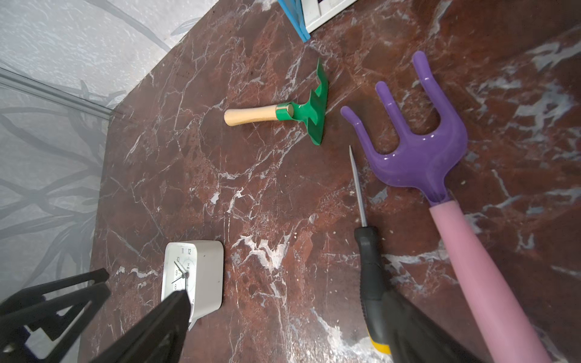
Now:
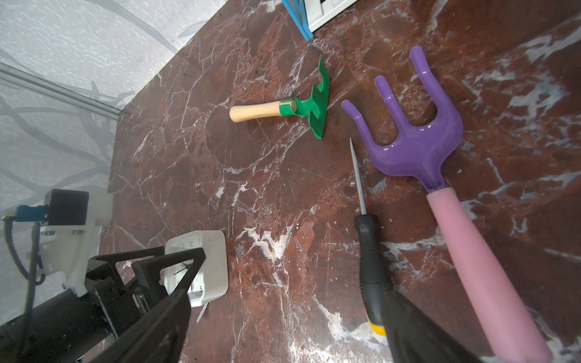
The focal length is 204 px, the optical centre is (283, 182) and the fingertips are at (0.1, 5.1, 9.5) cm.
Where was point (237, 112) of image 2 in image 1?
[232, 116]
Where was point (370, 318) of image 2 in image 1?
[371, 334]
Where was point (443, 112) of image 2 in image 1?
[446, 120]
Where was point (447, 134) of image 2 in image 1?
[450, 144]
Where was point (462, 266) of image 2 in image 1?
[466, 280]
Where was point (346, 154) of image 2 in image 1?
[345, 161]
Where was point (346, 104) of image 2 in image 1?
[345, 110]
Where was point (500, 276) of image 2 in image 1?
[505, 292]
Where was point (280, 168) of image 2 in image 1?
[277, 174]
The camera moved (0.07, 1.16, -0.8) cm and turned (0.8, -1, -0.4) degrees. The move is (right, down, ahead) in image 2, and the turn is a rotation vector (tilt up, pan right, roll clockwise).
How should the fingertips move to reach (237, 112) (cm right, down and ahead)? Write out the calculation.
Match in image 1: (232, 116)
Lens distortion: small
Without the rotation = (232, 116) rotated by (-0.8, 1, 0.4) degrees = (236, 119)
Shift in y = 119 − 112 = 7 px, too small to triangulate
Estimated depth ≈ 29.3 cm
Right of the camera ≈ -6.6 cm
Down from the camera ≈ -9.4 cm
From the fingertips = (right, down, depth) − fingertips = (-6.6, -9.4, 29.3) − (0.1, 5.1, 9.5) = (-6.7, -14.5, 19.8) cm
Between the fingers? no
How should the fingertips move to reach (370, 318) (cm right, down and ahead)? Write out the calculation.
Match in image 1: (371, 334)
Lens distortion: small
Without the rotation = (371, 334) rotated by (-0.8, 1, 0.4) degrees = (375, 340)
Shift in y = 340 − 318 = 22 px
Pixels from centre = 340 − 182 = 158 px
Depth = (focal length × move down − pixels from centre × move ahead) / shift = (204 × 1.16 − 158 × (-0.8)) / 22 = (236.64 − (-126.4)) / 22 = 363.04 / 22 = 16.5 cm
Right of the camera ≈ 7.1 cm
Down from the camera ≈ 10.2 cm
From the fingertips = (right, down, depth) − fingertips = (7.1, 10.2, 16.5) − (0.1, 5.1, 9.5) = (7.0, 5.1, 7.0) cm
Between the fingers? no
